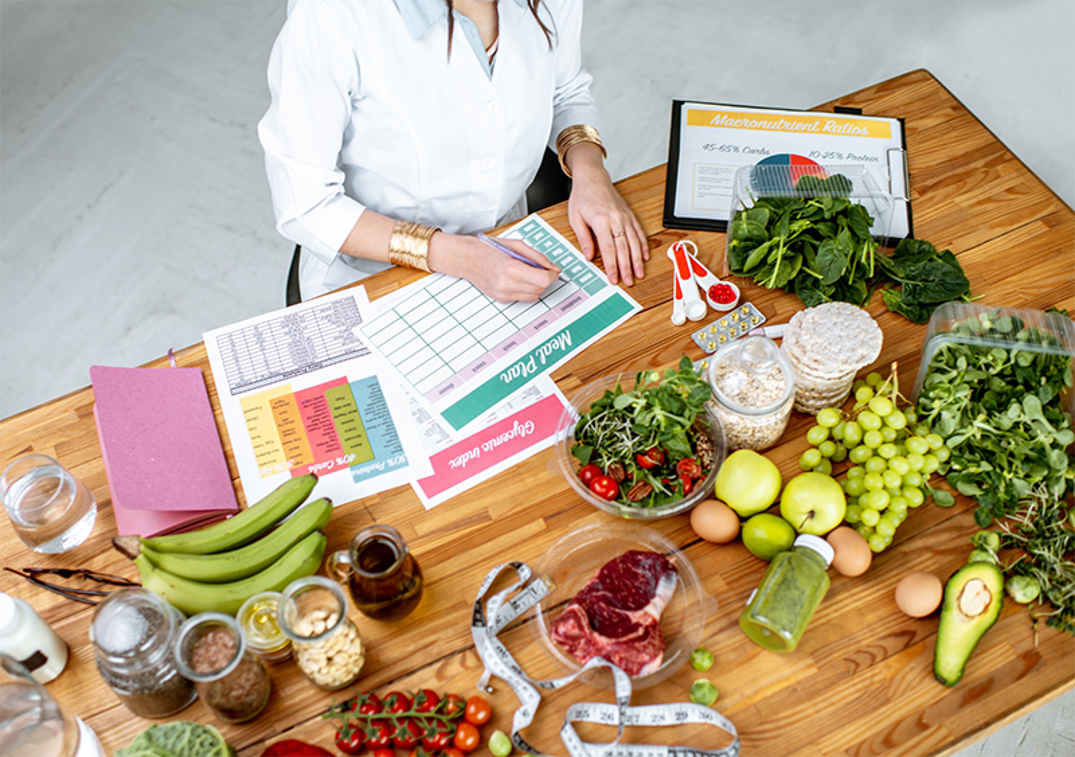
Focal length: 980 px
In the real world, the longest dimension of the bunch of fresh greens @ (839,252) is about twenty-seven centimetres.
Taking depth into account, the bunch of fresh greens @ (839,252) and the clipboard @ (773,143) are twenty-five centimetres apart.
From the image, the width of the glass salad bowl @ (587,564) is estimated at seventeen centimetres.
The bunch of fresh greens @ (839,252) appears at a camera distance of one hundred seven centimetres.
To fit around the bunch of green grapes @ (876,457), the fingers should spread fourteen centimetres.
